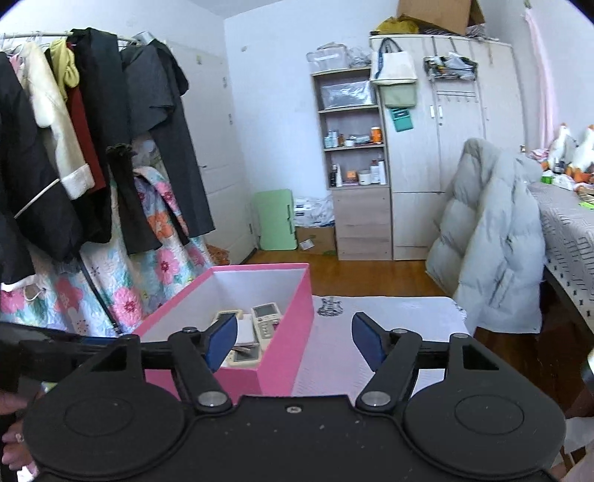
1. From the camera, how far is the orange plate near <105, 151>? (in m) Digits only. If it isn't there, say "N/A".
N/A
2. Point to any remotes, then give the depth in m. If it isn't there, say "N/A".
<264, 323>, 0.463 m
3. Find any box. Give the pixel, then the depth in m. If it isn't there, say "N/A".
<285, 334>, 0.330 m
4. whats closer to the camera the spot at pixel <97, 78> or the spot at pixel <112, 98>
spot at pixel <97, 78>
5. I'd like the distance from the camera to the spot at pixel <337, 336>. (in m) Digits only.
0.452
